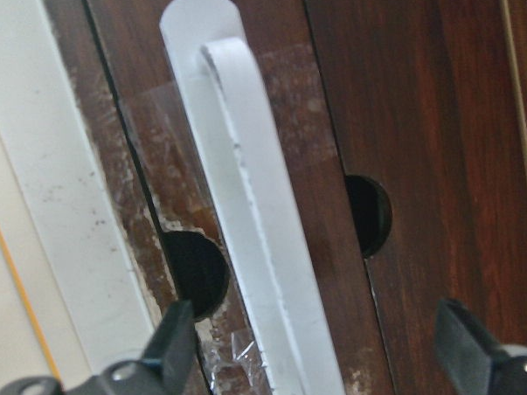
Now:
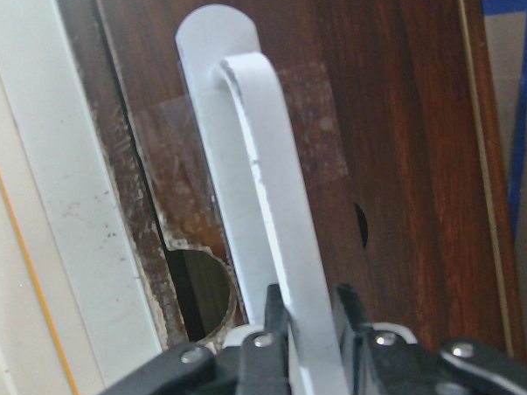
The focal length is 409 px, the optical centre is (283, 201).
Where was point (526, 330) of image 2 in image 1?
out of view
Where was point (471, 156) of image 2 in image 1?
[509, 128]
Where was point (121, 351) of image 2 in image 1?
[115, 354]
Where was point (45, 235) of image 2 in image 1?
[23, 224]
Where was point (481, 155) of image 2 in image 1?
[520, 126]
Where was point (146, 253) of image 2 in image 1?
[139, 243]
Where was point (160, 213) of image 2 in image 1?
[153, 196]
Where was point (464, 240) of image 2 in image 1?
[502, 224]
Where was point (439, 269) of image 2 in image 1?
[474, 257]
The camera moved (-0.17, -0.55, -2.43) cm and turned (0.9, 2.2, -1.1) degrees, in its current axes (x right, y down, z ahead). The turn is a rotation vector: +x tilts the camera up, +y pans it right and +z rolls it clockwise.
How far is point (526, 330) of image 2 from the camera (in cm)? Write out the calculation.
Same point in image 1: out of view, so can't triangulate
Estimated depth: about 25.6 cm
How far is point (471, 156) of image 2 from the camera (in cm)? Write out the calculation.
Same point in image 1: (509, 128)
Lens distortion: small
Corrected for the turn = (509, 128) rotated by (-0.9, -2.2, 1.1) degrees = (490, 140)
Disparity in x = 490 - 471 = 19 px
Pixels from centre = 490 - 283 = 207 px
Depth = (focal length * move right - pixels from centre * move ahead) / disparity = (409 * (-0.17) - 207 * (-2.43)) / 19 = (-69.53 - (-503.01)) / 19 = 433.48 / 19 = 22.8 cm
